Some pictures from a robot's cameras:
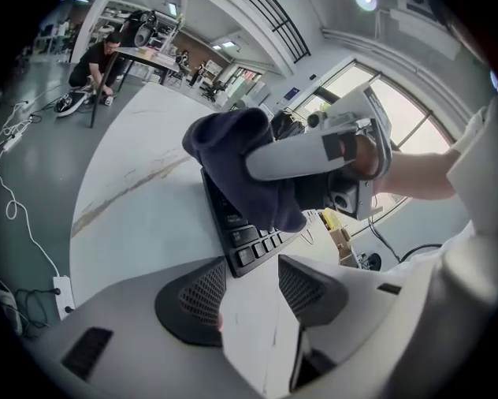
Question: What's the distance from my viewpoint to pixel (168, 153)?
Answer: 13.7 centimetres.

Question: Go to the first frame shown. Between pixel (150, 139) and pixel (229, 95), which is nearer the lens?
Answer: Pixel (150, 139).

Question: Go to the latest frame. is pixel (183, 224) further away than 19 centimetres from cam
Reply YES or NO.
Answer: NO.

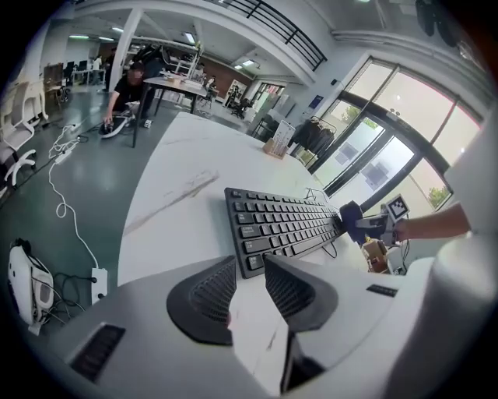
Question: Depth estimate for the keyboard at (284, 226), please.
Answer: 18.6 centimetres.

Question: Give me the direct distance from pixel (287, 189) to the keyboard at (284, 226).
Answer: 17.9 centimetres.

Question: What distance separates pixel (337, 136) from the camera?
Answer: 246.0 centimetres.

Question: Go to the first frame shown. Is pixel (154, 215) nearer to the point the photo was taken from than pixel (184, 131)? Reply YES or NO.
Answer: YES.

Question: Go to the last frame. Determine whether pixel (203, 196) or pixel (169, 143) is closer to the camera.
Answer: Pixel (203, 196).

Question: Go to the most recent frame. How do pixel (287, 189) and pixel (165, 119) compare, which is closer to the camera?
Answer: Pixel (287, 189).

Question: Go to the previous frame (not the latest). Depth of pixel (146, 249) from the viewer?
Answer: 7.2 centimetres.

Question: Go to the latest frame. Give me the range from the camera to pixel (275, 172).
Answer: 37.4 centimetres.

